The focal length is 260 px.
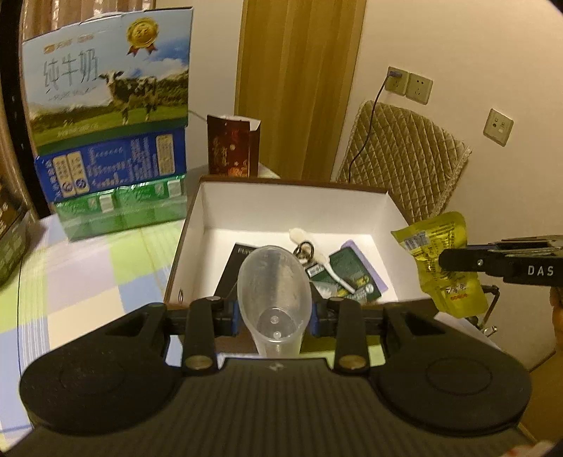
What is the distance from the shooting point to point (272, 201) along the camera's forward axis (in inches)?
17.53

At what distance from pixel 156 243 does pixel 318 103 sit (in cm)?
66.8

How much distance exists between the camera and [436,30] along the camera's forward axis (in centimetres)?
54.1

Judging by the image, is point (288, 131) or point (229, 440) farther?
point (288, 131)

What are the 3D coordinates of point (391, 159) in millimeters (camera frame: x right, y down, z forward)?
(380, -219, 804)

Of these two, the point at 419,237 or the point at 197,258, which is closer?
the point at 419,237

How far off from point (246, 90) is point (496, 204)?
0.81m

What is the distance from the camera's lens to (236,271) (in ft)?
1.16

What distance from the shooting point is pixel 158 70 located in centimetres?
29.7

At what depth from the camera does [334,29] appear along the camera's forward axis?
2.113 ft

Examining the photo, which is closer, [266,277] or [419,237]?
[266,277]

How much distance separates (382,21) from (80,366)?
3.443ft

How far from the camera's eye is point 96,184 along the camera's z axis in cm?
35.6

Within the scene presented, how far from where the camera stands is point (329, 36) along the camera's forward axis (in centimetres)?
65.1

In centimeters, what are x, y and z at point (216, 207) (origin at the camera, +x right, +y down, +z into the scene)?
(-10.4, -3.0, 44.2)

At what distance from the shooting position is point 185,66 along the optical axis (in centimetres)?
31.3

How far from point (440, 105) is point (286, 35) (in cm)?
51.7

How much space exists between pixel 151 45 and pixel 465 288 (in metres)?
0.46

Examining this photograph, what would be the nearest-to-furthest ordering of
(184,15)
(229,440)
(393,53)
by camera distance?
1. (229,440)
2. (184,15)
3. (393,53)

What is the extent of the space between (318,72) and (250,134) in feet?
1.34

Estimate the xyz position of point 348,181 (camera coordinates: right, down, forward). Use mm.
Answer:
(256, -159, 918)

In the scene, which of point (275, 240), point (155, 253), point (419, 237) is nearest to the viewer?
point (419, 237)

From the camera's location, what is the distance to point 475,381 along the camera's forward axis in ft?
0.14
